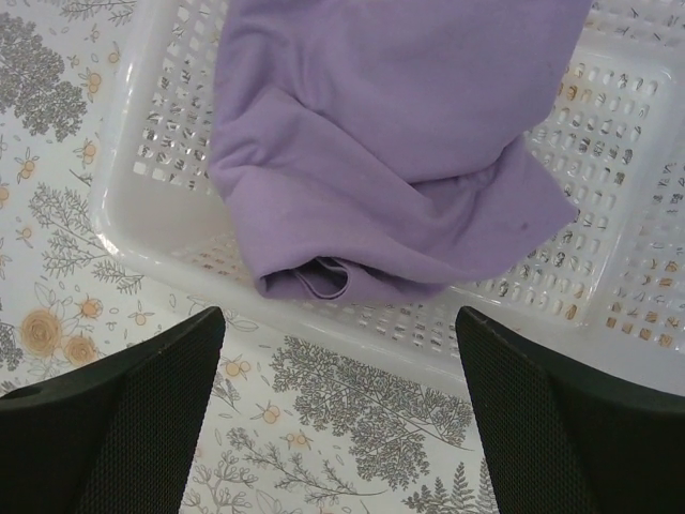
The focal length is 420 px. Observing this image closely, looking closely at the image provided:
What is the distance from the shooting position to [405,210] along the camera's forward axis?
248mm

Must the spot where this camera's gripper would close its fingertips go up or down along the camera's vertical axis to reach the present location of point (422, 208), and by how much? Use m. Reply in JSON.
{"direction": "up", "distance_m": 0.051}

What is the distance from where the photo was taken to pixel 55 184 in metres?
0.36

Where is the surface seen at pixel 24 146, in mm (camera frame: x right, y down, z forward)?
(-279, -101, 363)

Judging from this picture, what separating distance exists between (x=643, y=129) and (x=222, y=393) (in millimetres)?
361

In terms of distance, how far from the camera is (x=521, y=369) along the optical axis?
9.5cm

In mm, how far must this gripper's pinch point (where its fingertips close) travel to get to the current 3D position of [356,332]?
67

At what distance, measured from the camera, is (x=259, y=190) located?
0.753 ft

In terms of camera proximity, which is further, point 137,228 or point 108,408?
point 137,228

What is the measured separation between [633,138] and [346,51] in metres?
0.20

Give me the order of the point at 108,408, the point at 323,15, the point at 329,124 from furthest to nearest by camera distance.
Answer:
1. the point at 323,15
2. the point at 329,124
3. the point at 108,408

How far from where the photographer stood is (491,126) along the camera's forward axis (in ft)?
0.78

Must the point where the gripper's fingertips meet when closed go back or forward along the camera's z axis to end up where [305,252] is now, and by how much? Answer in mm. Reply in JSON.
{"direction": "forward", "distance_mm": 47}

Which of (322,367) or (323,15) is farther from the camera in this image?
(322,367)

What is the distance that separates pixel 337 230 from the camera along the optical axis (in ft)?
0.70

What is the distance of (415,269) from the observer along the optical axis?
0.741 ft

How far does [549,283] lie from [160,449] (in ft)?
0.90

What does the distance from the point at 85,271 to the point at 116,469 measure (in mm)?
327

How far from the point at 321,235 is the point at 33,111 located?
32.4cm

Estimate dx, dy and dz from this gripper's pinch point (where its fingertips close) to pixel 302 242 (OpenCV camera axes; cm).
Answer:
(-1.8, -2.8, 4.9)

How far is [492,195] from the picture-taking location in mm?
266

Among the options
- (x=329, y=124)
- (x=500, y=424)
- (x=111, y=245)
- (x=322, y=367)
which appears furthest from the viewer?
(x=322, y=367)

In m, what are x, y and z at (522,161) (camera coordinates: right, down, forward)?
(0.115, -0.064, 0.267)

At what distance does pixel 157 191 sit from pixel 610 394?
256mm

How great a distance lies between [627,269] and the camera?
0.27 meters

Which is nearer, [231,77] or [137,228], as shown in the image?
[137,228]

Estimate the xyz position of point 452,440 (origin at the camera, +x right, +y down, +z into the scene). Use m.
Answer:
(0.080, 0.131, 0.307)
